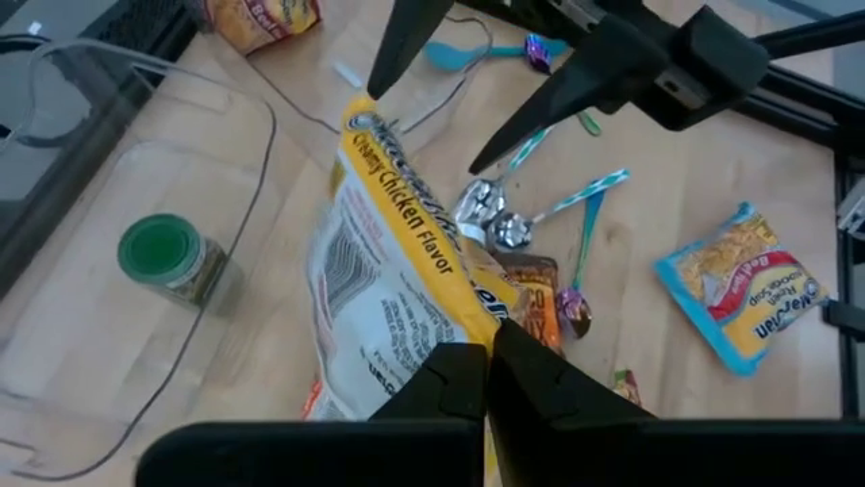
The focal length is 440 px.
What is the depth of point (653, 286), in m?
0.425
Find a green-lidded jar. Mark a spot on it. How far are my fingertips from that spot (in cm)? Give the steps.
Where the fingertips would meet: at (476, 324), depth ≈ 11.0 cm
Green-lidded jar: at (172, 259), depth ≈ 25.8 cm
Forward = object depth - fingertip depth = 25.8 - 11.0 = 14.8 cm
Right of the fingertips ≈ -16.7 cm
Down from the fingertips ≈ -1.3 cm
Total distance = √(forward² + right² + down²) = √(14.8² + (-16.7)² + (-1.3)²) = 22.4 cm
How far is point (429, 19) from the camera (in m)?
0.189
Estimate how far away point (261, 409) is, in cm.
33.7
